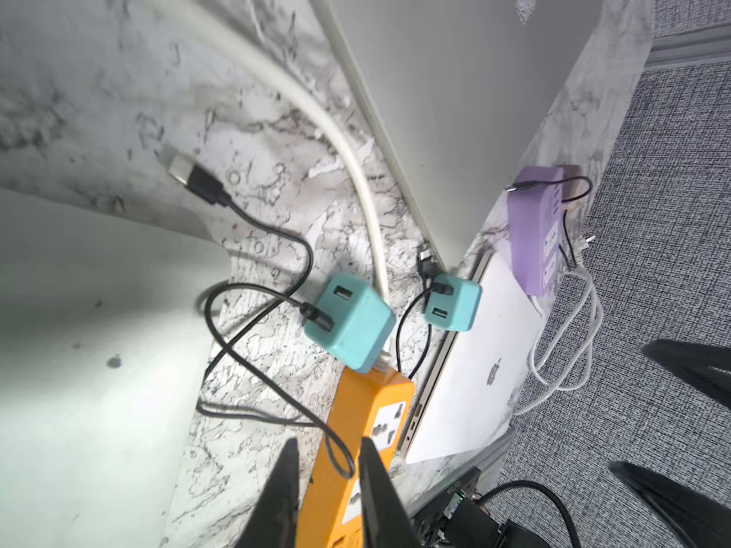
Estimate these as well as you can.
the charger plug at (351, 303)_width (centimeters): 4.5
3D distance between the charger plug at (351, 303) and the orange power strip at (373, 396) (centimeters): 6.6
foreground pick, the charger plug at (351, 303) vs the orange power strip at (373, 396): charger plug
